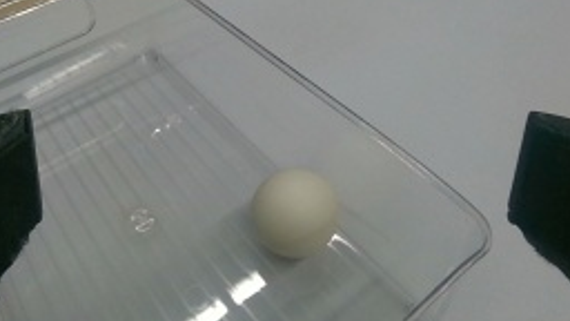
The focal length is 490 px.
(1) I'd like to know the width of the white ball. Tell me briefly.
Solution: Roughly 1.5 inches.
